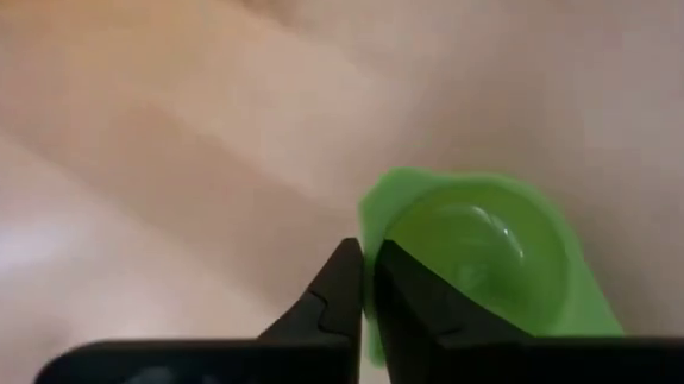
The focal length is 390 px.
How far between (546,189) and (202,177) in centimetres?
11.2

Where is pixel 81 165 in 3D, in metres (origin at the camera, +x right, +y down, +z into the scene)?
(-0.108, -0.011, 0.158)

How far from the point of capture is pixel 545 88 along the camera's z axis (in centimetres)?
10.2

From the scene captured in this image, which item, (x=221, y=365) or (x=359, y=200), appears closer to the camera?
(x=221, y=365)

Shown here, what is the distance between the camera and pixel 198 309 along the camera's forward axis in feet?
0.504

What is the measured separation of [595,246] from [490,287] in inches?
1.17

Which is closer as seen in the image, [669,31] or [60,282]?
[669,31]

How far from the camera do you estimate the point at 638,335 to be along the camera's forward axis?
0.106 meters

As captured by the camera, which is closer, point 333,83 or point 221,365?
point 221,365

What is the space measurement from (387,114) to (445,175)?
0.025 m

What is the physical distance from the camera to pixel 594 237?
0.105m

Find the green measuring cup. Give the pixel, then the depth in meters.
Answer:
[478,262], 0.110 meters

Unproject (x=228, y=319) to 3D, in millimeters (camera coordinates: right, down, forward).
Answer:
(-44, 49, 149)

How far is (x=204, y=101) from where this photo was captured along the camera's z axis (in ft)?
0.441

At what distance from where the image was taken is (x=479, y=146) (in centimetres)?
10.9

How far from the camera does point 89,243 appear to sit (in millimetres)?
165

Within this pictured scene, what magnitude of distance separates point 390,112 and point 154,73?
8.8 cm

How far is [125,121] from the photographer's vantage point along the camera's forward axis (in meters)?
0.147
